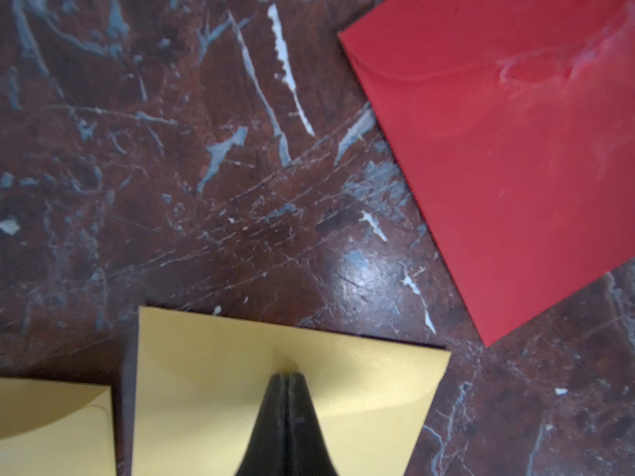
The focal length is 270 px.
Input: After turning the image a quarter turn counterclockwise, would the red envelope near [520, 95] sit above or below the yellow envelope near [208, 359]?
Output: Above.
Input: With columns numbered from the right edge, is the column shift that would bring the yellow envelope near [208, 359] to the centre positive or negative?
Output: Negative.
